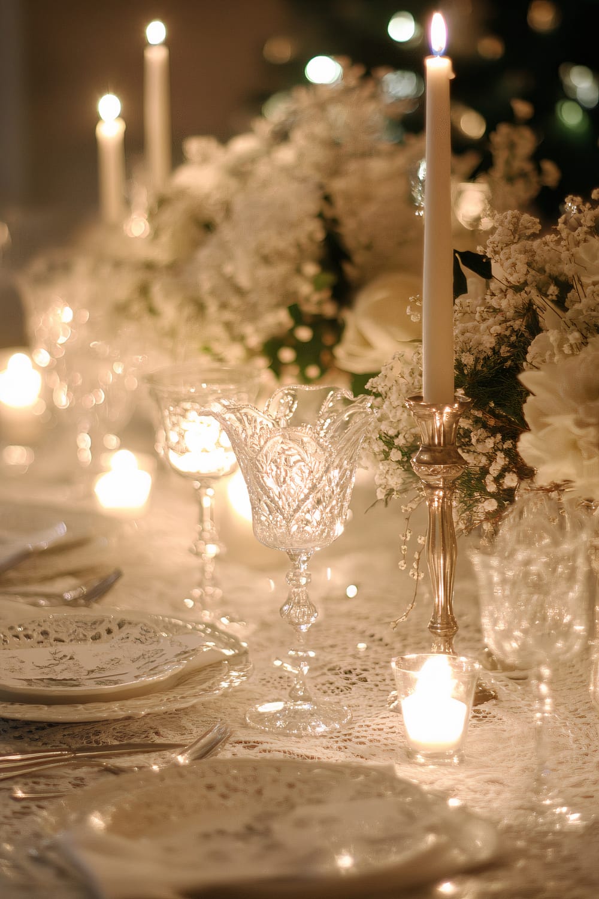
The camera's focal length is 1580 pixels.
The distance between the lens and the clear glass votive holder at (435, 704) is 79 cm.
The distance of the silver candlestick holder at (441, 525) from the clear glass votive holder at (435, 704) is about 10 cm.
